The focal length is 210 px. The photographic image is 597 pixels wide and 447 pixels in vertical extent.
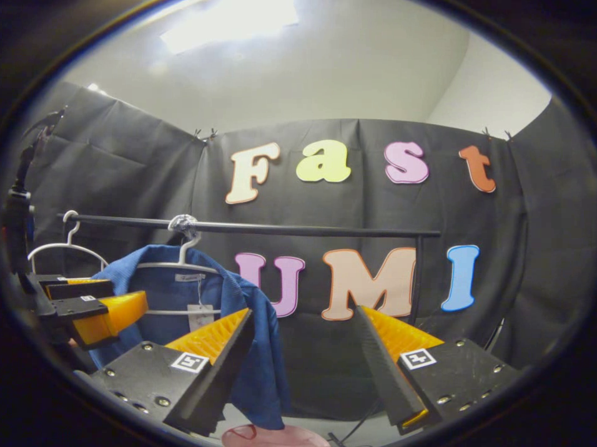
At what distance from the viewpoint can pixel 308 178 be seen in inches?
32.92

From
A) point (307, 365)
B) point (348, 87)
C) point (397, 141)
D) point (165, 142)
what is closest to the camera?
point (307, 365)

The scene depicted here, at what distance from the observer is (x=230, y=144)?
1.052 m

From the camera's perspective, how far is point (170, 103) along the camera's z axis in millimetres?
1066

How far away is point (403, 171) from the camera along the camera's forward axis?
710 mm

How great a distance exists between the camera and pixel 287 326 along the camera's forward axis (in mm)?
684

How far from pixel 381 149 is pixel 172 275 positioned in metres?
0.902

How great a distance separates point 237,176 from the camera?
93.6 cm

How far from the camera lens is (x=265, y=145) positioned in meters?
0.960

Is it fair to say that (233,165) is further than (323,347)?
Yes

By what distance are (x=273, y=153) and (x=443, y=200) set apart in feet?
2.674

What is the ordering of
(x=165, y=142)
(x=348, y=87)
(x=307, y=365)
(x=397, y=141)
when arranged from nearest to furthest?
1. (x=307, y=365)
2. (x=397, y=141)
3. (x=165, y=142)
4. (x=348, y=87)

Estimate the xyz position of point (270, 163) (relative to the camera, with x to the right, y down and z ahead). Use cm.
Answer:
(-13.9, -33.5, 91.6)

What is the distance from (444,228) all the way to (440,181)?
228 millimetres

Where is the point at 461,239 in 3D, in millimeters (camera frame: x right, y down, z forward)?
(620, 63, 563)

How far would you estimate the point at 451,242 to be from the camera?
1.889 feet

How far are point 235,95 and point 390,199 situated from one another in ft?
5.139

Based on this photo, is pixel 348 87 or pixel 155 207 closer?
pixel 155 207

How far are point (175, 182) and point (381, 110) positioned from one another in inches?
77.34

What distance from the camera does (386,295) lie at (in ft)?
2.028

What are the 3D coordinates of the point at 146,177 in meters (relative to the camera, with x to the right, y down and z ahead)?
(-0.744, -0.261, 0.728)

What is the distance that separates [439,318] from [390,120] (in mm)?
1056
